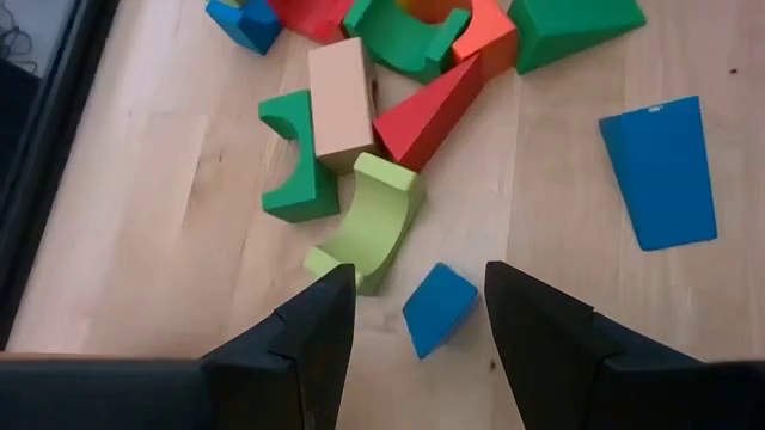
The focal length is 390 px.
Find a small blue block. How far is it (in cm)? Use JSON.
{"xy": [439, 306], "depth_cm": 15.9}
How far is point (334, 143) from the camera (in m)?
0.185
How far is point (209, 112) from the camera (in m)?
0.248
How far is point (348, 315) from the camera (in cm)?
9.3
